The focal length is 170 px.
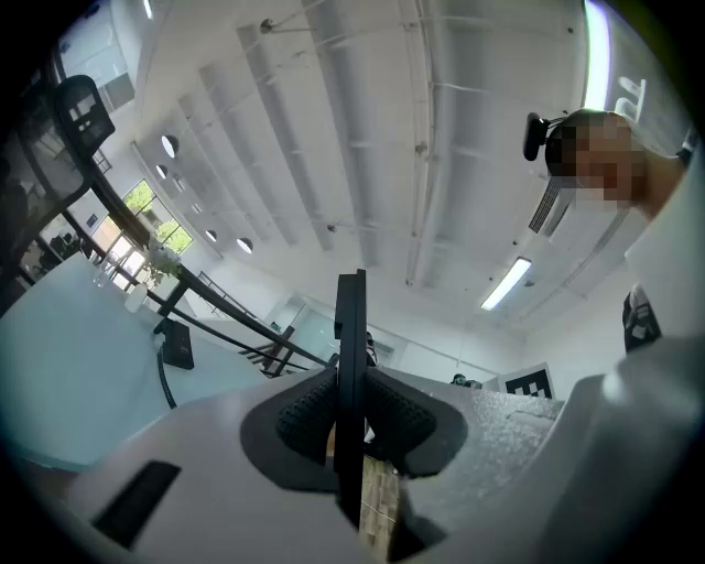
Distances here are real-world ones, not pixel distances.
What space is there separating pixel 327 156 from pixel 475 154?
239.1cm

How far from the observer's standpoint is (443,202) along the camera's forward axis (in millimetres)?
2193

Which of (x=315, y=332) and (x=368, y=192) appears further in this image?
(x=315, y=332)

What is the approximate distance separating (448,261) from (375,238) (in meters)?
1.634

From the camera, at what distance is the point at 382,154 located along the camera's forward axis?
84.93 inches

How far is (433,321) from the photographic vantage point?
134.79 inches

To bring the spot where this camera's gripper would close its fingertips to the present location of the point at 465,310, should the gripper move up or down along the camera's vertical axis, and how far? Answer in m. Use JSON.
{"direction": "down", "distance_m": 0.581}

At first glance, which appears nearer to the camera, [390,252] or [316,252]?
[390,252]

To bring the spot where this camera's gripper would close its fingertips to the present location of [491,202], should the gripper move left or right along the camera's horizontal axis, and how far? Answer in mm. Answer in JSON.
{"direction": "right", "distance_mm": 1956}

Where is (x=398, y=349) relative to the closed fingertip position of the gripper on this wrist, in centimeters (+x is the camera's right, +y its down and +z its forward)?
(121.1, 171.4, 399.8)

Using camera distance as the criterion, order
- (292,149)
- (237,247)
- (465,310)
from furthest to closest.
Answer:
(237,247), (465,310), (292,149)

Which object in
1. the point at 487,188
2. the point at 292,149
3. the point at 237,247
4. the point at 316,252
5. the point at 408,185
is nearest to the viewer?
the point at 487,188

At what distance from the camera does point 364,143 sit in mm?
2144

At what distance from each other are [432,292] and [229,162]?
20.623ft

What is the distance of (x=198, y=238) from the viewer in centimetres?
516.7

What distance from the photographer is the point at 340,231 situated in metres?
4.021

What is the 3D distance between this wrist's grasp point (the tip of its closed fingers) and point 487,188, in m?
2.761

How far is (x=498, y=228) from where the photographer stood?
6.489 feet

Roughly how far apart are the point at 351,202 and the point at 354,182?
368mm

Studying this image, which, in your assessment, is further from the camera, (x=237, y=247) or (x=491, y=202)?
(x=237, y=247)

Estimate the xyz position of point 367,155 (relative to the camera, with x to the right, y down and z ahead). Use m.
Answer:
(0.250, -2.048, 2.289)

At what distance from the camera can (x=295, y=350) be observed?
6.179ft

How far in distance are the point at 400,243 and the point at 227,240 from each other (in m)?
6.679

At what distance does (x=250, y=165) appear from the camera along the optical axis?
3312mm

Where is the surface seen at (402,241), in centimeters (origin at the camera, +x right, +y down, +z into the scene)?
(104.4, -84.3, 327.9)

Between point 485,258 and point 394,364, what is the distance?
3194mm

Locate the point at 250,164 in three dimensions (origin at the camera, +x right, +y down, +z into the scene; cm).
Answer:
(-255.8, -299.4, 329.4)
